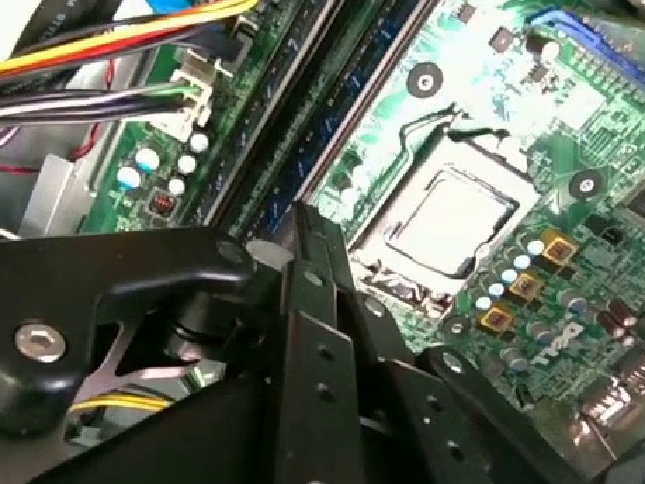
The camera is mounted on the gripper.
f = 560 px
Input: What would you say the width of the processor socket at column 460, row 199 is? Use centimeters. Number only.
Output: 5.5
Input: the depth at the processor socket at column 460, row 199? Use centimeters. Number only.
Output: 19.9
